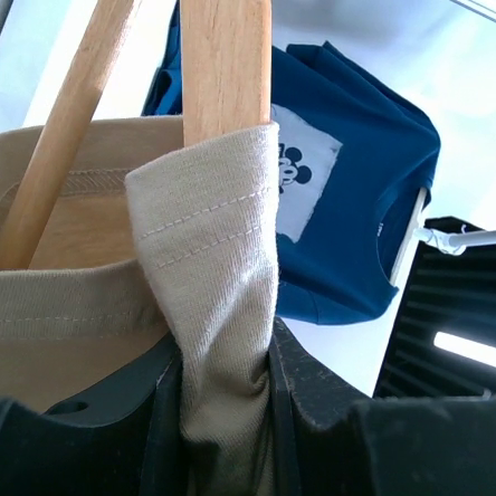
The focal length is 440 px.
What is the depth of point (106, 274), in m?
0.123
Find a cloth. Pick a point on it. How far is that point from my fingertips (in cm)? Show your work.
Where the fingertips would meet: at (231, 322), depth ≈ 14.9 cm
Cloth: at (359, 153), depth ≈ 67.2 cm
Forward = object depth - fingertip depth = 67.2 - 14.9 = 52.3 cm
Right of the fingertips ≈ 17.6 cm
Down from the fingertips ≈ -20.2 cm
Total distance = sqrt(forward^2 + right^2 + down^2) = sqrt(52.3^2 + 17.6^2 + (-20.2)^2) = 58.8 cm
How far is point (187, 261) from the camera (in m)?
0.094
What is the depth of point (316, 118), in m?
0.662
